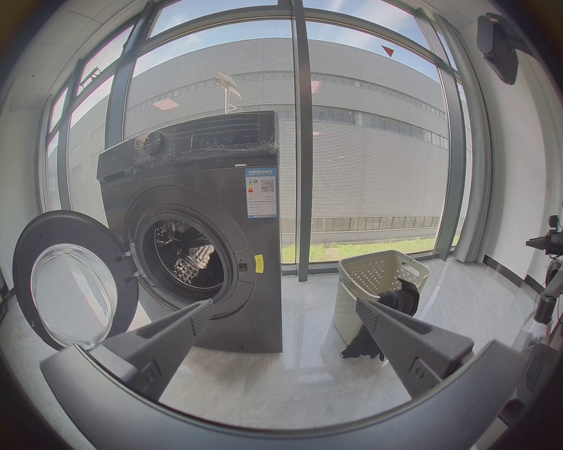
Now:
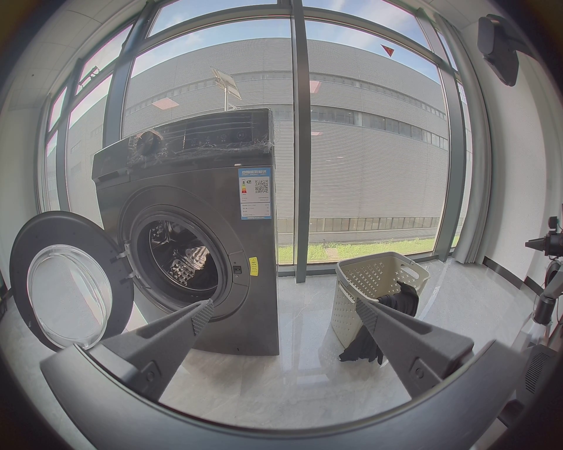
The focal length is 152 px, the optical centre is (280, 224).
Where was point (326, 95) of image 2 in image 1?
[327, 95]
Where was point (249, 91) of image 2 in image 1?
[251, 92]
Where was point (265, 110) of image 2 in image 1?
[270, 112]
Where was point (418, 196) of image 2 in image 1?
[418, 195]
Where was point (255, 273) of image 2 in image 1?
[260, 271]
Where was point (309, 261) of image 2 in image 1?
[310, 260]
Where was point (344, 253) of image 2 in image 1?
[345, 252]
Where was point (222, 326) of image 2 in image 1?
[226, 324]
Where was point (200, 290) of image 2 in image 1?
[204, 288]
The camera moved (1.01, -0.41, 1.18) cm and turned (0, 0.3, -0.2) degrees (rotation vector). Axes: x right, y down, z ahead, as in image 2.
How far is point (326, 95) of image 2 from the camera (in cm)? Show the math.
Match in image 1: (327, 95)
Lens distortion: too large to triangulate
Depth by eye ≈ 75.5 cm
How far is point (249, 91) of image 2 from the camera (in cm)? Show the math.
Match in image 1: (251, 92)
Lens distortion: too large to triangulate
Depth by eye ≈ 75.2 cm
